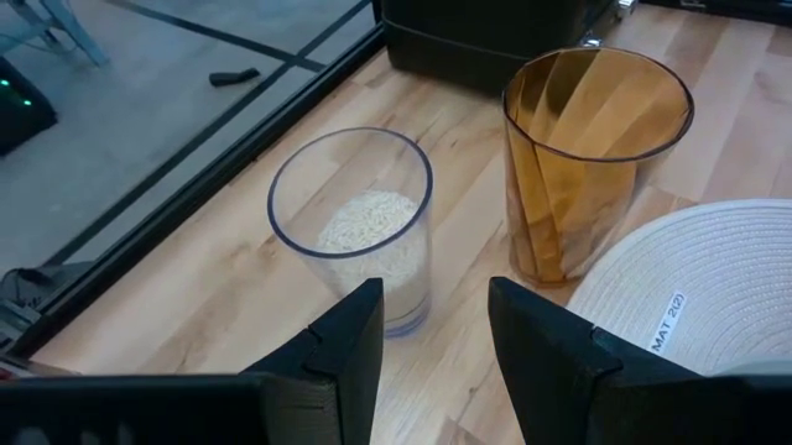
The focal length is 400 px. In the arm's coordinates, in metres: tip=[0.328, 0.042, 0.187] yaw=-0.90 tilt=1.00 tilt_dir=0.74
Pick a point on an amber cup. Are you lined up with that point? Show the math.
Amber cup: pixel (594, 161)
Where the gripper would land, going straight down: (449, 430)
Gap right in the image ≈ 0.074 m
Gap up in the image ≈ 0.083 m
Image right, in the arm's axes = (cos(yaw), sin(yaw)) = (cos(-0.90), sin(-0.90)) = (0.622, -0.783)
Image up, in the arm's axes = (-sin(yaw), cos(yaw)) = (0.783, 0.622)
Move = gap right · image right + gap up · image up = 0.074 · (0.622, -0.783) + 0.083 · (0.783, 0.622) = (0.111, -0.006) m
Target = tip + move = (0.328, 0.042) + (0.111, -0.006) = (0.439, 0.036) m
Length of the move = √(0.111² + (-0.006)²) = 0.111 m
Lined up (within 0.02 m)? 0.111 ≥ 0.02, so no
